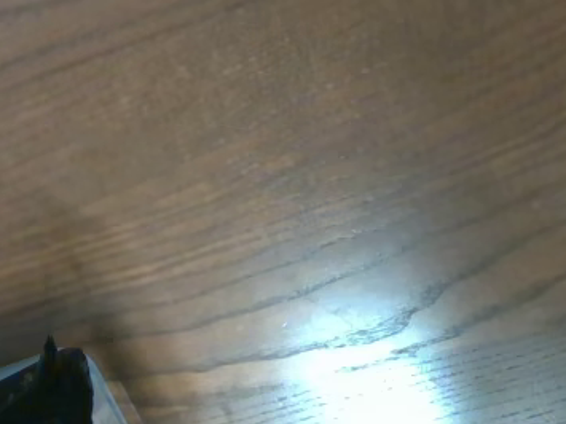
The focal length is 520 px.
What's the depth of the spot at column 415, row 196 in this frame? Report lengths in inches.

9.4 in

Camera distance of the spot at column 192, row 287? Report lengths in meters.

0.283 m

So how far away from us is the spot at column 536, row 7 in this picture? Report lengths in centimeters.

20.4 cm

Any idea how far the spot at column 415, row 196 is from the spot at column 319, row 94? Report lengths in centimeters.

6.5 cm

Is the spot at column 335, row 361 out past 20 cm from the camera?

yep

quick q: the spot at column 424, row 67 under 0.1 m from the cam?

nope

